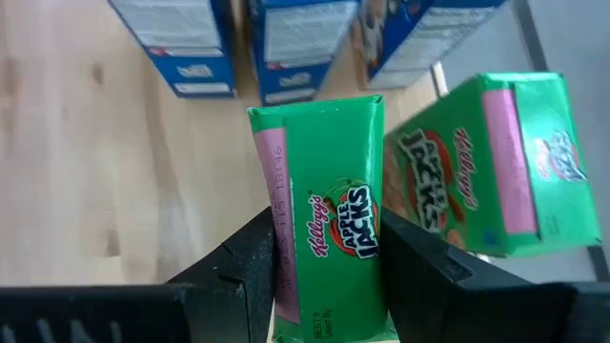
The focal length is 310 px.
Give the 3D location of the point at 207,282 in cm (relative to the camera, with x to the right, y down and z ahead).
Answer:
(-1.8, 2.1, 5.9)

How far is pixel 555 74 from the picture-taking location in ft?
0.417

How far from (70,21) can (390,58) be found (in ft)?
0.893

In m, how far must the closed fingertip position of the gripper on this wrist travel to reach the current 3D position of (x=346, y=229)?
0.026

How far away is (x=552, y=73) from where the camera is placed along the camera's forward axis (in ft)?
0.416

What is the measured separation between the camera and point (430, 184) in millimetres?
160

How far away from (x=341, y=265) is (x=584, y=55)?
6.016 feet

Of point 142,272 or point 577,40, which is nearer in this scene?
point 142,272

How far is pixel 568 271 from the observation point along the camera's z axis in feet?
3.949

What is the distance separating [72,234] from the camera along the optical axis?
0.790 ft

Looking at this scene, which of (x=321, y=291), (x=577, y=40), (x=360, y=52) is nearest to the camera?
(x=321, y=291)

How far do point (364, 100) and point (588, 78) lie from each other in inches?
70.22

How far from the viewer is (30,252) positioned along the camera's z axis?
23.5cm

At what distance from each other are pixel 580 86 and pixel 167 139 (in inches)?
67.72

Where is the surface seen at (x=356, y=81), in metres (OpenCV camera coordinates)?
(0.042, -0.070, 0.246)

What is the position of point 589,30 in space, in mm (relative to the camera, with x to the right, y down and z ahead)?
(1268, -616, 1366)

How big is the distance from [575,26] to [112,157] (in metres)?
1.864

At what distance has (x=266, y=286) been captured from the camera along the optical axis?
0.264 ft

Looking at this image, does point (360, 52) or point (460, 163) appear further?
point (360, 52)

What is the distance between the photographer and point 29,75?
0.254 m

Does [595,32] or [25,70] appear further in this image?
[595,32]

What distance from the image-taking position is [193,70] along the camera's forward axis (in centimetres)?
17.8

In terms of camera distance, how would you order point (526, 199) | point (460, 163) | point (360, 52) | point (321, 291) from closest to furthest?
point (321, 291), point (526, 199), point (460, 163), point (360, 52)

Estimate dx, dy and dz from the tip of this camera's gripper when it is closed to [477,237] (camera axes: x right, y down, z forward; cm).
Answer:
(6.1, 1.0, 1.9)

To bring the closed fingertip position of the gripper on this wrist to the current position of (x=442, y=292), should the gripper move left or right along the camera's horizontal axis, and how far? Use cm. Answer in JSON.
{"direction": "right", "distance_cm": 1.7}

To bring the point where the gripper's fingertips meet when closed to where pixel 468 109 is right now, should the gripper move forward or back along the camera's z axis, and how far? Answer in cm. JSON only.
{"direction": "forward", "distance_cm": 2.0}

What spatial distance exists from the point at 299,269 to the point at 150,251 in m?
0.207
